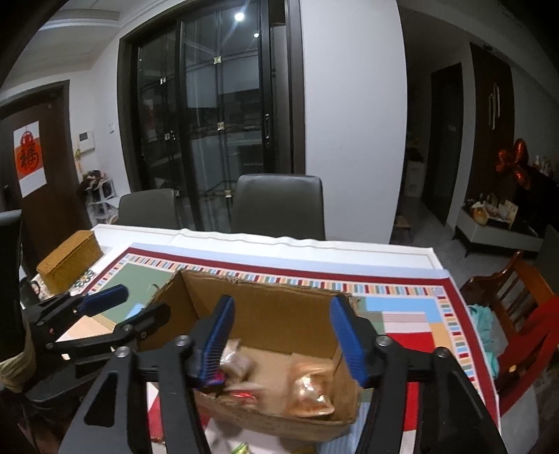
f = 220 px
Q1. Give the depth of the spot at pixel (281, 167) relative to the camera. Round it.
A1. Around 54 in

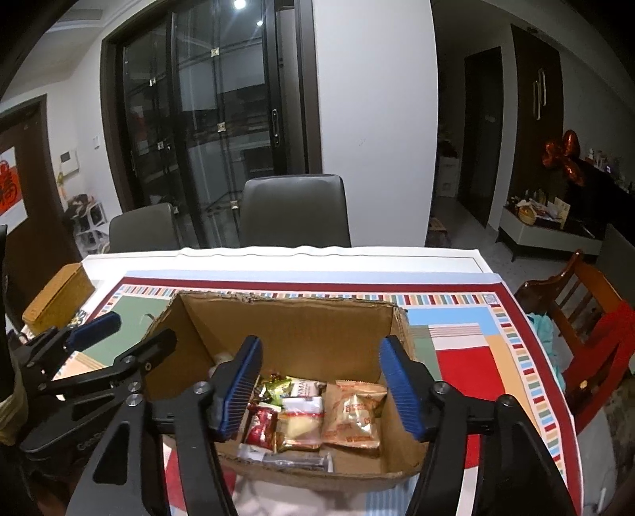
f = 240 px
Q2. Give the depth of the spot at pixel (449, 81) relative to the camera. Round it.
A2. Around 90 in

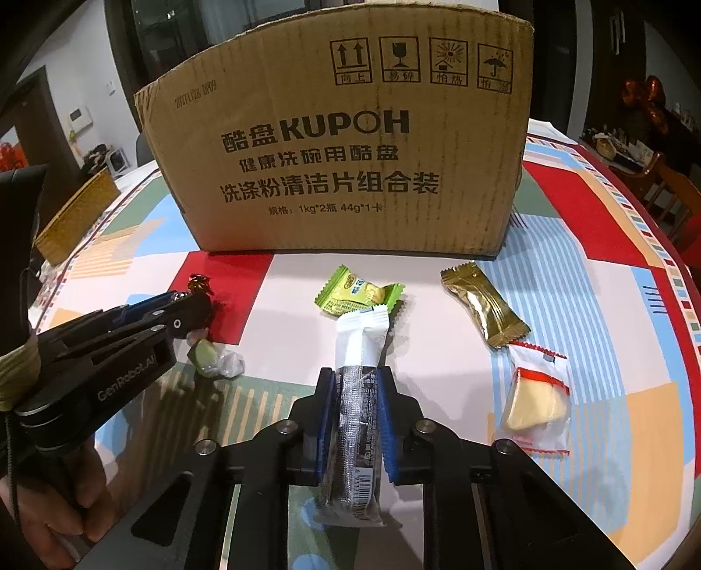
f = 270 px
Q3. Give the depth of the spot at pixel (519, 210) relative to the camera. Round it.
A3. Around 8 in

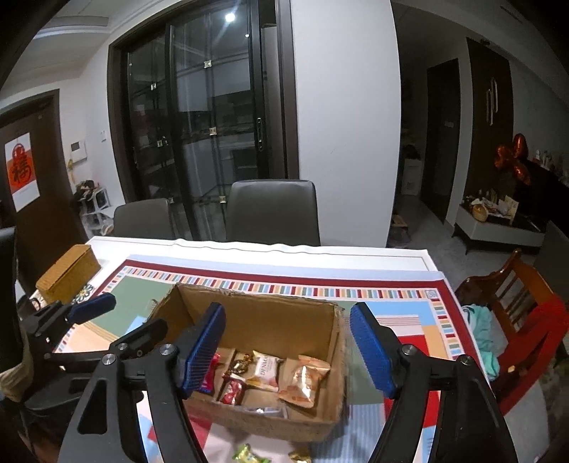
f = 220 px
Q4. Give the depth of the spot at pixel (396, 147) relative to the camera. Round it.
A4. Around 42 in

